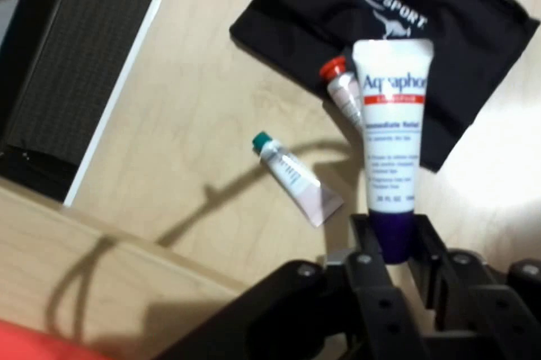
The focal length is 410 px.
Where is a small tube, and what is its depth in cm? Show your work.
Location: (318, 201)
Opposite edges: (256, 136), (330, 215)
Span in pixels = √((330 − 256)² + (215 − 136)²) = 108 px
True span ≈ 7.2 cm
Depth = focal length × true span ÷ span in pixels = 410 × 7.2 ÷ 108 = 27.3 cm
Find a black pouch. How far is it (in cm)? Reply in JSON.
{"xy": [296, 31], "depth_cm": 27.9}
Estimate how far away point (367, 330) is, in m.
0.09
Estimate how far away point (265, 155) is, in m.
0.27
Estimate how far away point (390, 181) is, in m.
0.15
